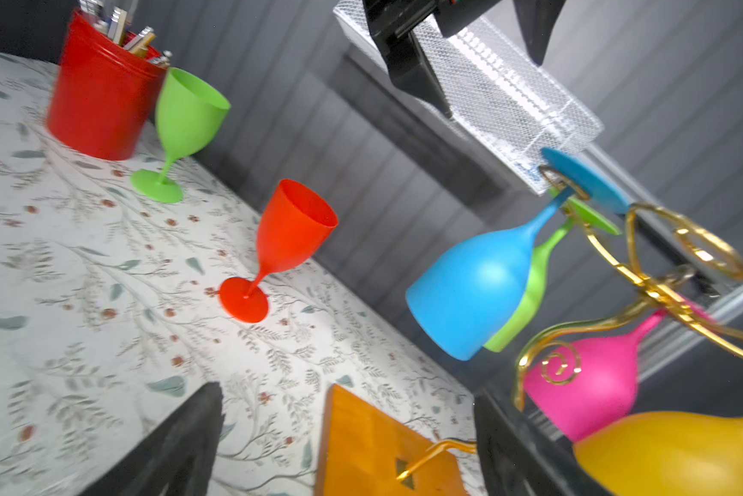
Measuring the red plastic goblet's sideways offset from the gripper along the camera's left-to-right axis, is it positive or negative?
Negative
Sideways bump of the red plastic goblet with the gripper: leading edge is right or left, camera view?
Left
